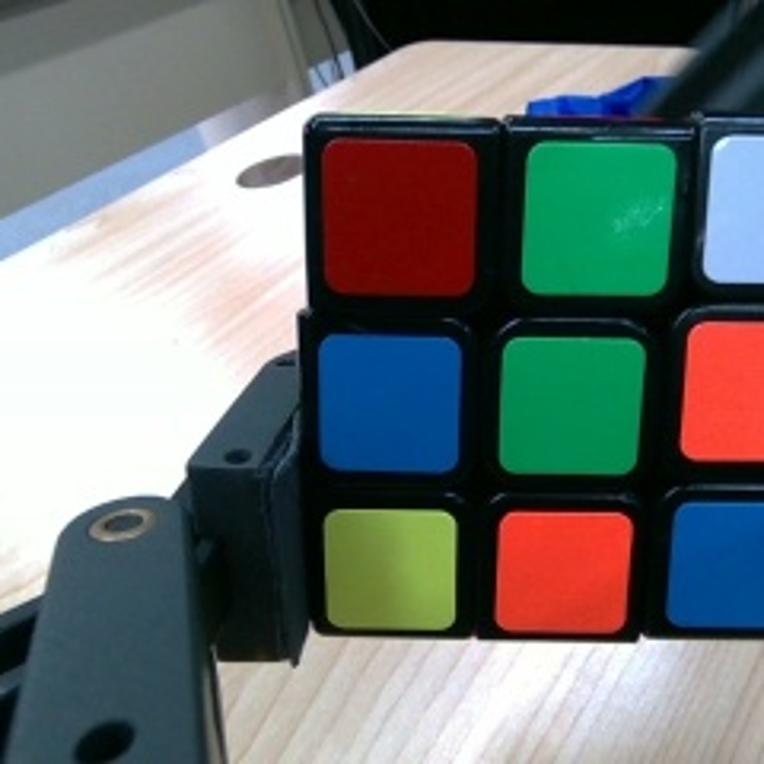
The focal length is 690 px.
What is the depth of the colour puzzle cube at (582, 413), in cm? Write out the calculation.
True size: about 6.1 cm
Opposite edges: (580, 638), (585, 120)
Apparent size = sqrt((585 - 580)^2 + (638 - 120)^2) = 518 px
Depth = focal length * true size / apparent size = 690 * 6.1 / 518 = 8.1 cm
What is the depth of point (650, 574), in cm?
8.4
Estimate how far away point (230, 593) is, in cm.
7.5
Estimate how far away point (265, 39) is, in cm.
175.2
